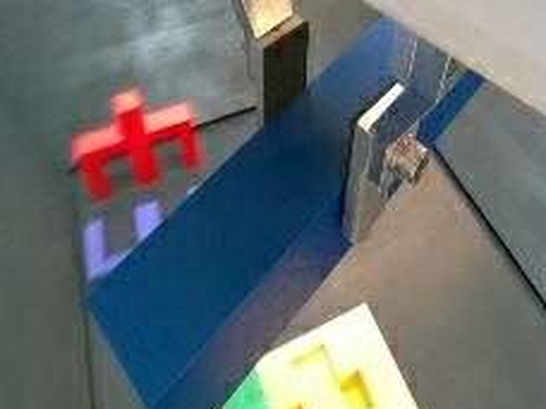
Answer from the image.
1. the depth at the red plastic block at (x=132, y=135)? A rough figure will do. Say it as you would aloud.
fifty-one centimetres
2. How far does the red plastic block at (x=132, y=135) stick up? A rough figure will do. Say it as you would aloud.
ten centimetres
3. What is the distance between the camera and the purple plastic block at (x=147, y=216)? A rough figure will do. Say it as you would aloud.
forty-nine centimetres
